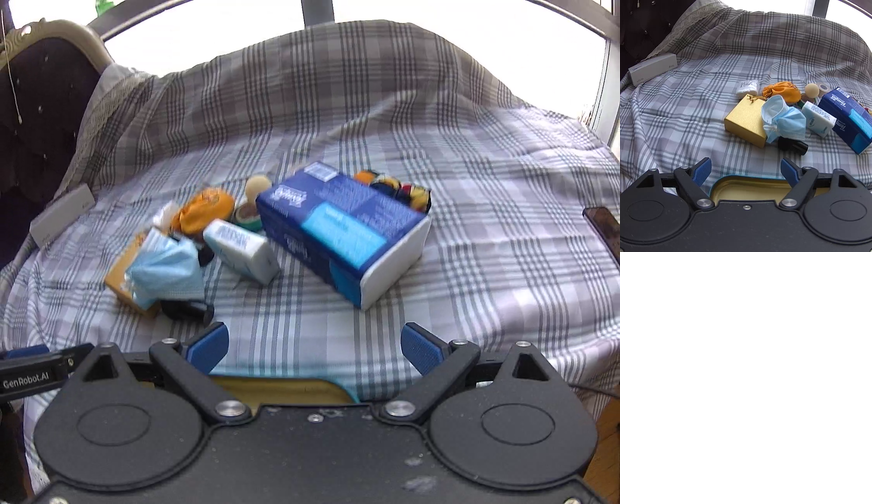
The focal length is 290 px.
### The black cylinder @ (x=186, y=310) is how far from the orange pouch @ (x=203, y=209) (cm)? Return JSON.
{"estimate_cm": 13.0}

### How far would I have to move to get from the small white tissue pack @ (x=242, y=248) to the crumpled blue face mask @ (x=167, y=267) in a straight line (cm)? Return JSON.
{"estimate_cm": 8.2}

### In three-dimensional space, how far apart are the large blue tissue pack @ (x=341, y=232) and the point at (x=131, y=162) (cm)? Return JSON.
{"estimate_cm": 57.0}

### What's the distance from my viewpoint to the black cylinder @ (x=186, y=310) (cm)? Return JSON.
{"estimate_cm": 27.0}

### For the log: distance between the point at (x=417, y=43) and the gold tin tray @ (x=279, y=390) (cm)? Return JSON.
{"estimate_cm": 62.3}

